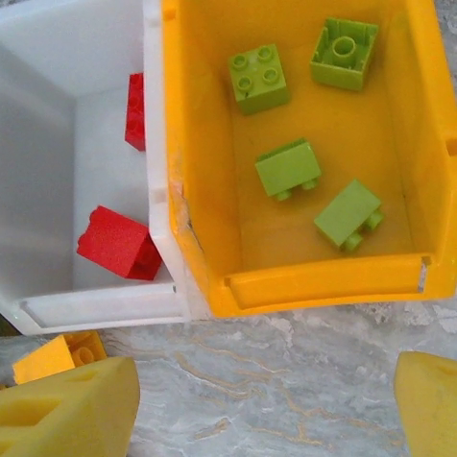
### Pushing the white bin at <44, 156> rightward: does that bring it nearer the image centre?
yes

### To grab the square green brick at <257, 76> from the side while staying clear of the yellow lego at <65, 352>, approach from its right or left side, camera's view?
right

### If this photo were mirrored horizontally, which would appear on the right, the square green brick at <257, 76> or the yellow lego at <65, 352>?
the yellow lego

